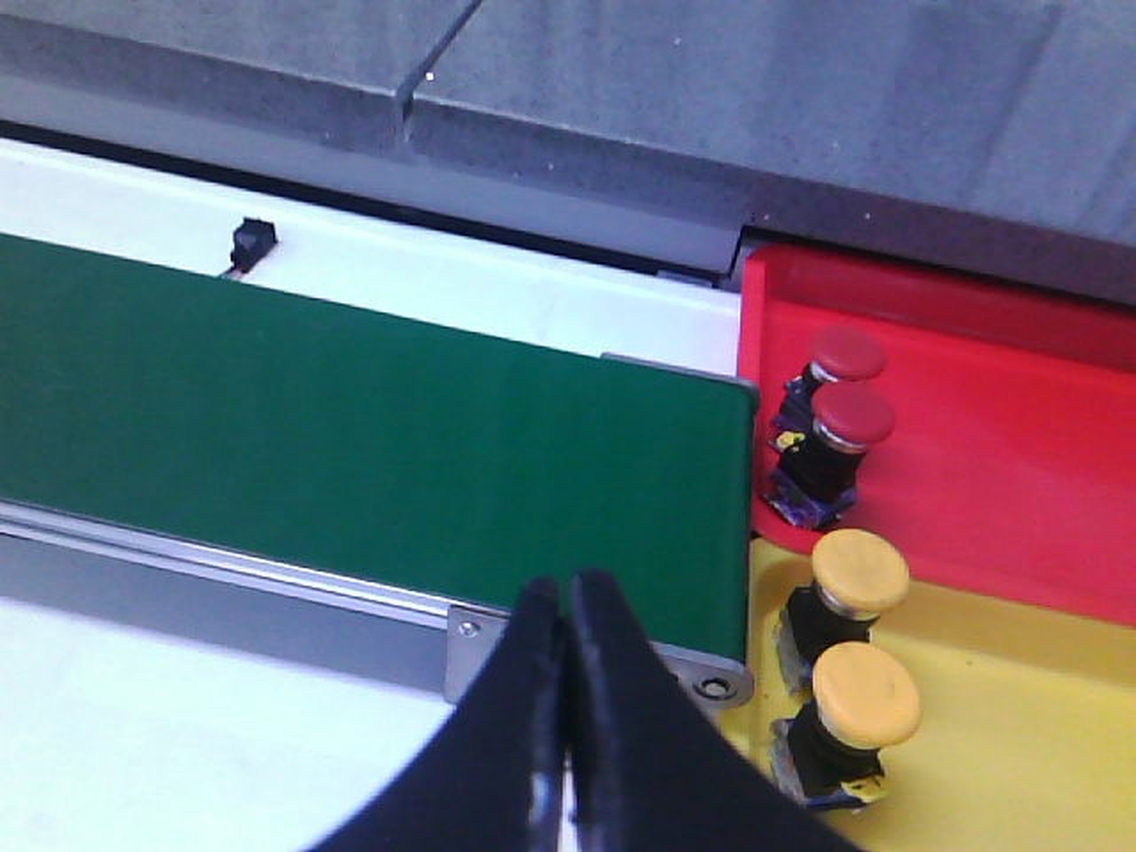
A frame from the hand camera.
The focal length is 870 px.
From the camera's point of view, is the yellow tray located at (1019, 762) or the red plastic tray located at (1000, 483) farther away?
red plastic tray
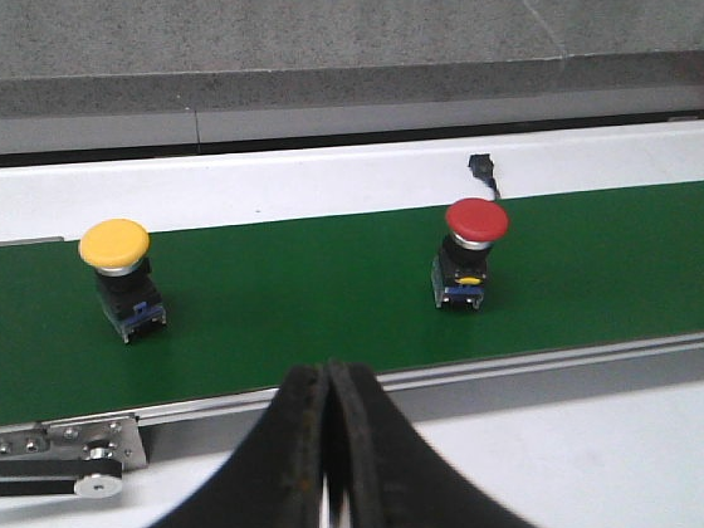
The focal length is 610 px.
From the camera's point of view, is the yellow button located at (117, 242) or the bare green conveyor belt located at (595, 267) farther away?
bare green conveyor belt
